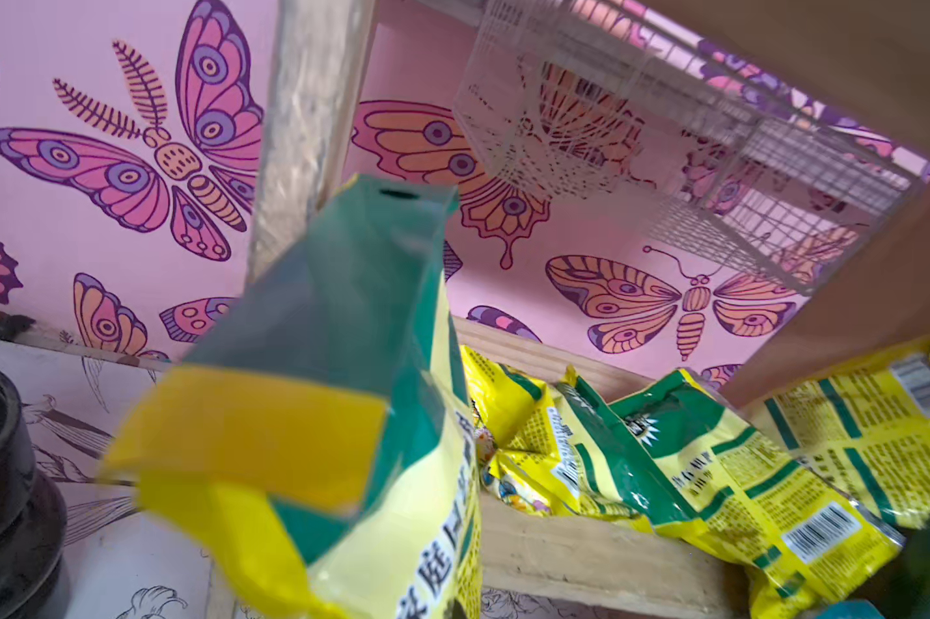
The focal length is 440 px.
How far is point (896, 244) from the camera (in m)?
0.296
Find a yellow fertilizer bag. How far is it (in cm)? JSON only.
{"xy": [902, 423], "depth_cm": 24.9}
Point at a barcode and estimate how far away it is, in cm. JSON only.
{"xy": [833, 523], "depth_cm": 23.9}
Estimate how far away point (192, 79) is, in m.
0.356
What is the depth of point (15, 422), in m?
0.207
